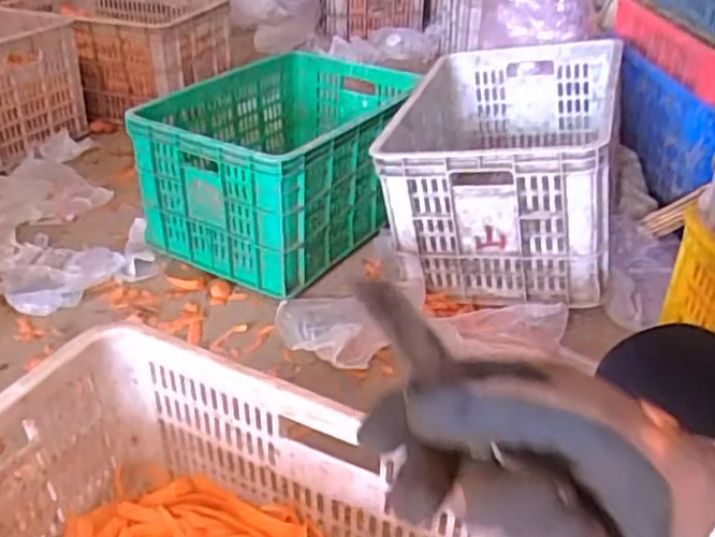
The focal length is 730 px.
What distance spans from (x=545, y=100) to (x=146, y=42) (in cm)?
93.2

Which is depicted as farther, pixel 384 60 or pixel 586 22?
pixel 384 60

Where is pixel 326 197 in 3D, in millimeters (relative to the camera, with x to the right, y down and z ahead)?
(-51, -119, 1212)

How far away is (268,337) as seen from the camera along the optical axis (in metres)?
1.137

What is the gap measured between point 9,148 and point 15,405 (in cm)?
112.4

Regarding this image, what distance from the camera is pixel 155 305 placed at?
3.931ft

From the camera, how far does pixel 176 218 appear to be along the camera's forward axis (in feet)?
4.136

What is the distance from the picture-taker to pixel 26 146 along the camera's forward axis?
162.3cm

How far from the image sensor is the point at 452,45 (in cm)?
218.5

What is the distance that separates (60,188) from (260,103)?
0.452m

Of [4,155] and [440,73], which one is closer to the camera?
[440,73]

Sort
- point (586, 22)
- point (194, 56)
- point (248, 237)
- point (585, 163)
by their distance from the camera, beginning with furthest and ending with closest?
1. point (194, 56)
2. point (586, 22)
3. point (248, 237)
4. point (585, 163)

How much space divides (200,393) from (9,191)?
97.7cm

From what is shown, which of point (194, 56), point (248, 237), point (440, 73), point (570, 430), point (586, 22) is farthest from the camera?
point (194, 56)

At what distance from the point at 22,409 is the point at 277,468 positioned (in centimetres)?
23.9

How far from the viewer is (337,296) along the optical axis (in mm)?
1222

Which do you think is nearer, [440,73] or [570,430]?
[570,430]

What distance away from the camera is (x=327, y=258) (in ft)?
4.317

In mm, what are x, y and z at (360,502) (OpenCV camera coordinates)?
(2, 213, 664)

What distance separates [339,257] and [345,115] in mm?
416

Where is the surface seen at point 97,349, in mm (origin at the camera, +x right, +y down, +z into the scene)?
(-254, 79, 709)

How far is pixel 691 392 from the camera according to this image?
1.702ft

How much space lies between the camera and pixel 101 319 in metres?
1.174
